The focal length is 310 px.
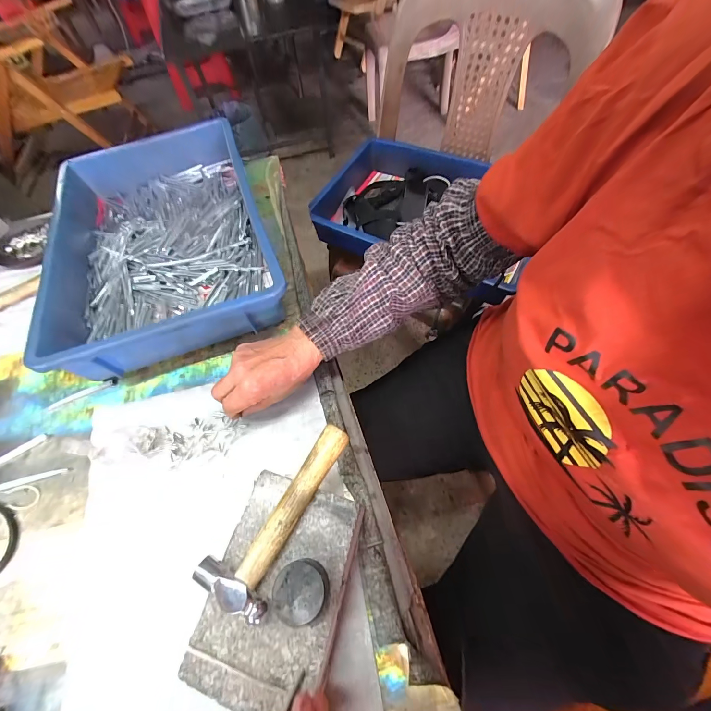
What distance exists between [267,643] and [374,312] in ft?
0.981

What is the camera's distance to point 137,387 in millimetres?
402

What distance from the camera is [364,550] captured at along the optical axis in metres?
0.299

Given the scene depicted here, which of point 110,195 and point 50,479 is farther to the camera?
point 110,195

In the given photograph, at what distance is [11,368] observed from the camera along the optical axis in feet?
1.403

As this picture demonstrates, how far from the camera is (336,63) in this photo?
2123 mm

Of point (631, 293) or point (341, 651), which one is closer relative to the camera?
point (631, 293)

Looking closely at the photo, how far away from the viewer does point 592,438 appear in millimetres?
212

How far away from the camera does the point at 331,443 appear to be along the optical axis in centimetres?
27.5

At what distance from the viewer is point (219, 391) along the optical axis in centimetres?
32.9

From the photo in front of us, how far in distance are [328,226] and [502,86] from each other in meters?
0.426

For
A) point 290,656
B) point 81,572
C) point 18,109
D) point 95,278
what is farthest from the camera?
point 18,109

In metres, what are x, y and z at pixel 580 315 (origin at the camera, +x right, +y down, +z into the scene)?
(0.149, -0.026, 0.208)

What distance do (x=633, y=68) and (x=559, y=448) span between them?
24.1 centimetres

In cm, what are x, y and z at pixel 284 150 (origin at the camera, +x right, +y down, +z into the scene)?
(-36.2, -104.7, 160.4)

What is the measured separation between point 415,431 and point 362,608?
0.217 meters

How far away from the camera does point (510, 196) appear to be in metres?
0.254

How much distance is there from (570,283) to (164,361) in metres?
0.449

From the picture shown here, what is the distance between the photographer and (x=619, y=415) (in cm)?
20.7

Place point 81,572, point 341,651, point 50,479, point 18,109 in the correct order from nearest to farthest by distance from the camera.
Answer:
point 341,651
point 81,572
point 50,479
point 18,109

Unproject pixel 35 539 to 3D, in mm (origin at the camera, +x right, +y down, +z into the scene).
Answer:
(-332, 191, 325)

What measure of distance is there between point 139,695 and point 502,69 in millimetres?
1000

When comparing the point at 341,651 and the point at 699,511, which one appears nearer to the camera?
the point at 699,511
